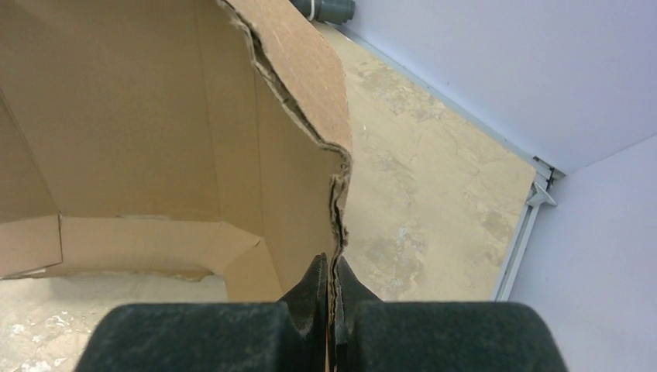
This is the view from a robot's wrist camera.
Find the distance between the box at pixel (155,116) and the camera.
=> The camera is separated from the box at pixel (155,116) by 0.297 meters.
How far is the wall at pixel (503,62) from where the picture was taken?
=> The distance from the camera to the wall at pixel (503,62) is 0.528 meters.
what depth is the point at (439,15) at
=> The distance from the camera to the point at (439,15) is 0.527 meters.
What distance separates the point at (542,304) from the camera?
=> Measured from the camera, the point at (542,304) is 0.464 meters away.
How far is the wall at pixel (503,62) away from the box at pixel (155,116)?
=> The segment joining the wall at pixel (503,62) and the box at pixel (155,116) has a length of 0.505 meters.
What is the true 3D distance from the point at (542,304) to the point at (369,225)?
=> Measured point to point, the point at (542,304) and the point at (369,225) are 0.264 meters apart.
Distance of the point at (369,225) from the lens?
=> The camera is separated from the point at (369,225) by 0.474 meters.
